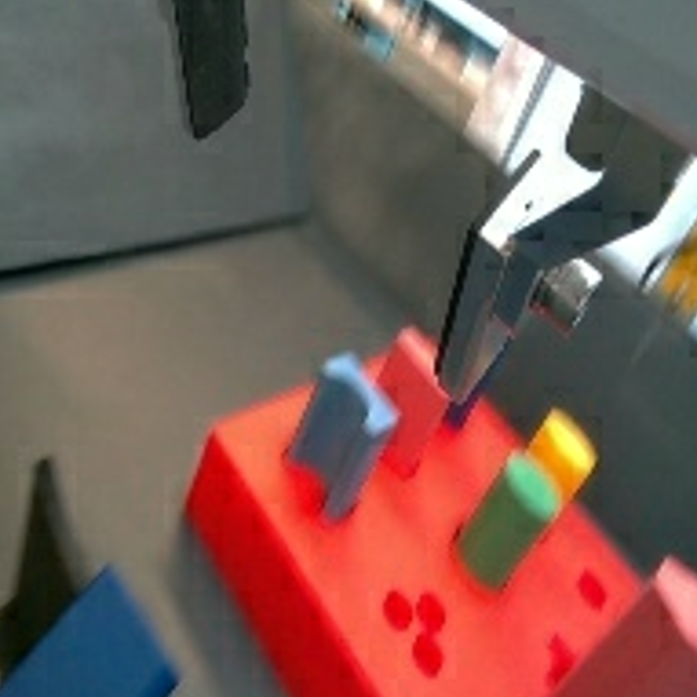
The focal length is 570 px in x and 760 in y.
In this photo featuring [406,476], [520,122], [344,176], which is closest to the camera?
[406,476]

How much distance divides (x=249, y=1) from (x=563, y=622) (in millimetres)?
508

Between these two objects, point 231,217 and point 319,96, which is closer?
point 231,217

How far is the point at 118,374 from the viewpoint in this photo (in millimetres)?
357

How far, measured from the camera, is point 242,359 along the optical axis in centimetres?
42.9

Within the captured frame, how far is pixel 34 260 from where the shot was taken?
37.0cm

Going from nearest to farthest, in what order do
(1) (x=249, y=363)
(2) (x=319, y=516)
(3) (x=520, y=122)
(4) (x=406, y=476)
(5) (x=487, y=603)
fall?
(2) (x=319, y=516)
(5) (x=487, y=603)
(4) (x=406, y=476)
(1) (x=249, y=363)
(3) (x=520, y=122)

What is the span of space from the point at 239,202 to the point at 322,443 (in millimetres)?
290

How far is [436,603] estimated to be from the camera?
0.996 feet

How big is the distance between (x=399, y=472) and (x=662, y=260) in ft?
1.136

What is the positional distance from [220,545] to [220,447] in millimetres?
42

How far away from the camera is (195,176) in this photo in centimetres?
49.6

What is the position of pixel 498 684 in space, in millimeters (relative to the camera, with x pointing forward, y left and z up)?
(289, -73, -124)

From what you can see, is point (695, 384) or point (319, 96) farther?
point (319, 96)

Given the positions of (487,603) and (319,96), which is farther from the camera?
(319,96)

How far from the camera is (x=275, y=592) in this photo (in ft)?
0.924

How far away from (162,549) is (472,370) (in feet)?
0.764

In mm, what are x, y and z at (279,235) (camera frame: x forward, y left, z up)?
(579, 71, 87)

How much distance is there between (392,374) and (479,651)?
0.122m

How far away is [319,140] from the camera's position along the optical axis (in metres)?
0.622

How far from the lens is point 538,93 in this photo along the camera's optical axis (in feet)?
1.865

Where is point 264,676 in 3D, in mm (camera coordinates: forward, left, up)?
(285, 42, -123)

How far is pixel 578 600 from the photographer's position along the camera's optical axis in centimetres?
36.1
